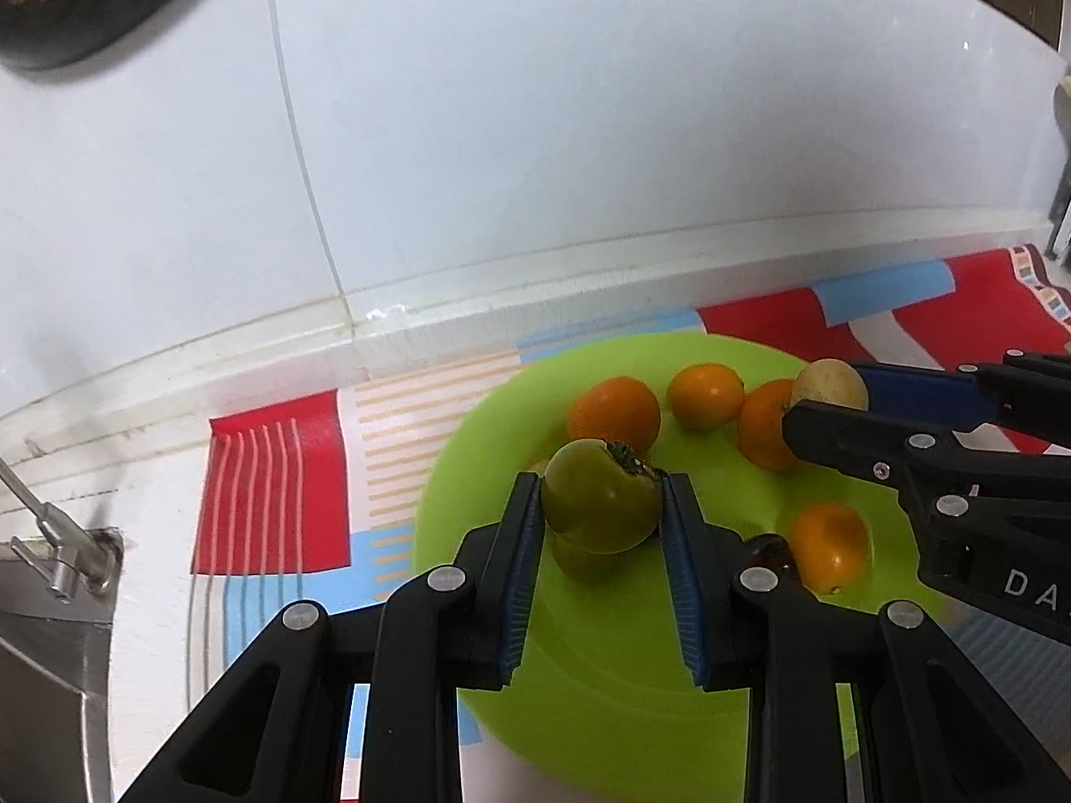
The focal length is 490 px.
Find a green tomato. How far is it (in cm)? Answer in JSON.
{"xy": [600, 499], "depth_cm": 10.5}
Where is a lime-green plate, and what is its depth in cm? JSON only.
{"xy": [604, 706], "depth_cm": 13.3}
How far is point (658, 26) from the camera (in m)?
0.187
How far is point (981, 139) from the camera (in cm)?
28.8
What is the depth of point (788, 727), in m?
0.046
